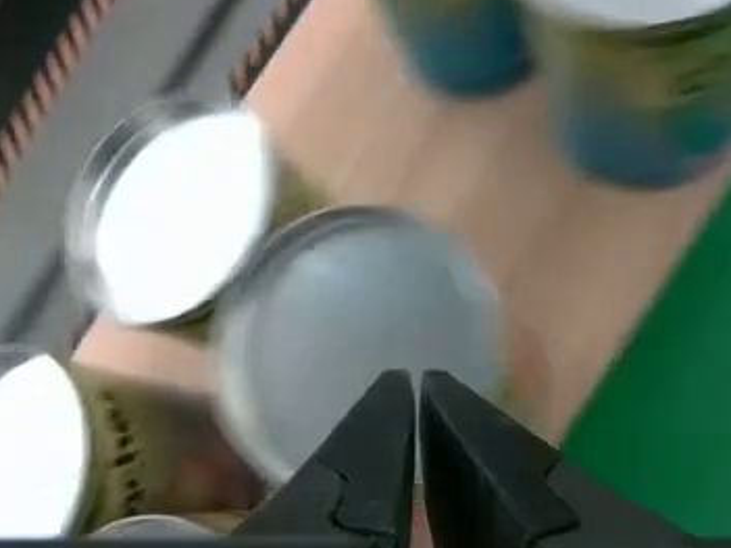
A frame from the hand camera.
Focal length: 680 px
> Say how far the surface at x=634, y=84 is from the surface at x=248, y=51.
60.6 inches
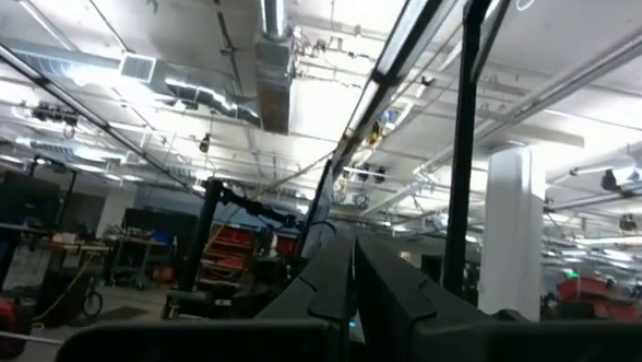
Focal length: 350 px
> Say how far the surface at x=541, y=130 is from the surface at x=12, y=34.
199.1 inches
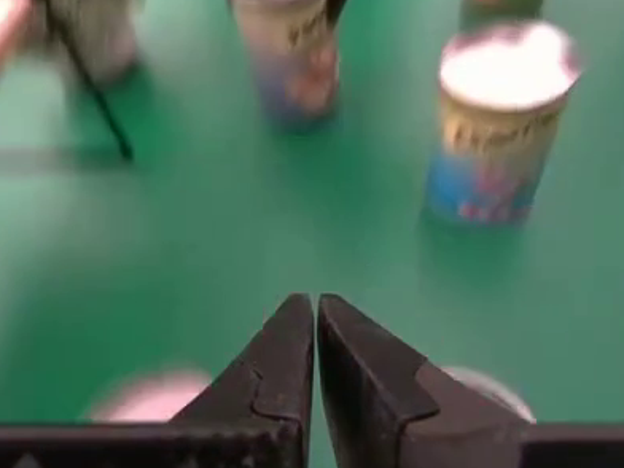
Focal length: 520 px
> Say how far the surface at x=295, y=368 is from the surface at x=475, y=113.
8.7 inches
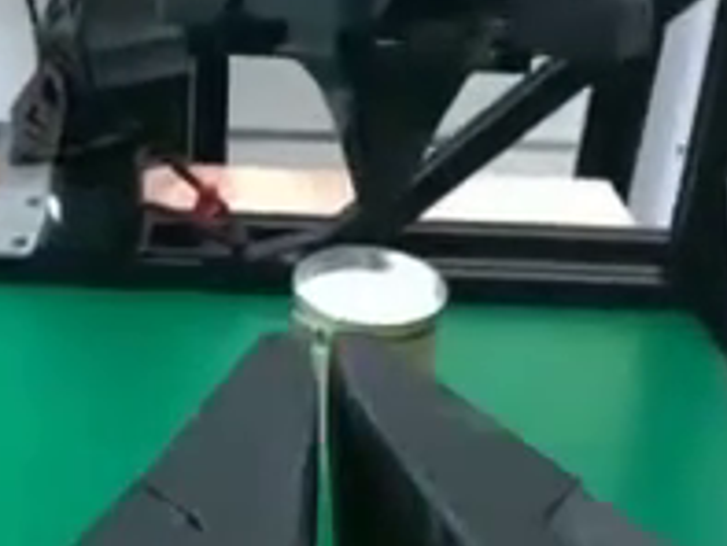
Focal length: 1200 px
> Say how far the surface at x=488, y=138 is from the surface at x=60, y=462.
12.3 inches
